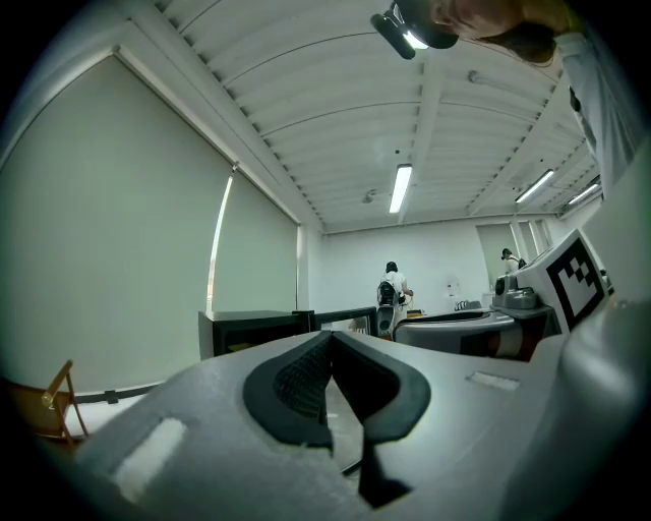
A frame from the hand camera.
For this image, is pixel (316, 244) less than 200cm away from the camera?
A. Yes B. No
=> B
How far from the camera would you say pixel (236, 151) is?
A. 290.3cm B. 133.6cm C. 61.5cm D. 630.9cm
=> B
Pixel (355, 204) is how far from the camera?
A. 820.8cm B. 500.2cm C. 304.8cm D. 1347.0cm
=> C
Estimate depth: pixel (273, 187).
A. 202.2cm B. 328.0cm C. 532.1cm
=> A
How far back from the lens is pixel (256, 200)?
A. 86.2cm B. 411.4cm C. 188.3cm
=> C
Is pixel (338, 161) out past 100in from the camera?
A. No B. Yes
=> A
